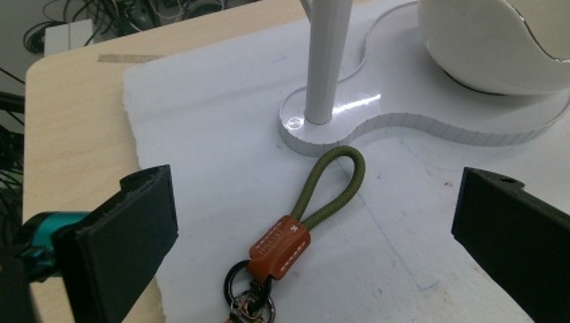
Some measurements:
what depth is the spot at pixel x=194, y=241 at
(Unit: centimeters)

18.2 cm

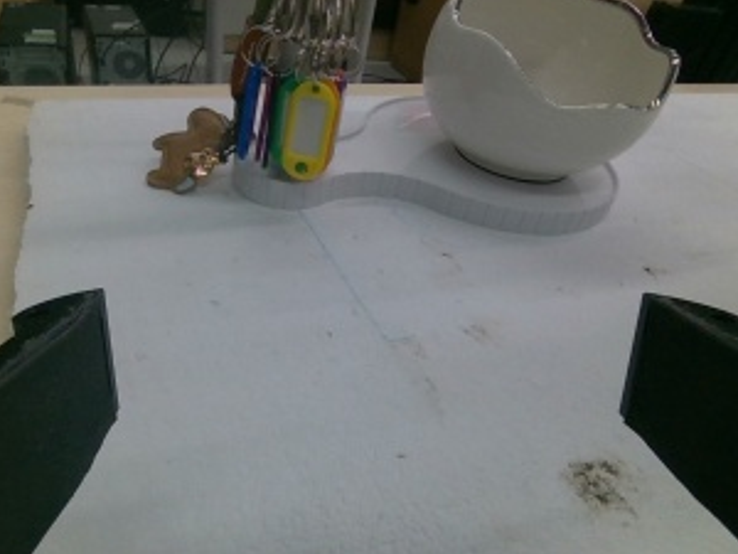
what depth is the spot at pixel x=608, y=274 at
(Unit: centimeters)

29.3 cm

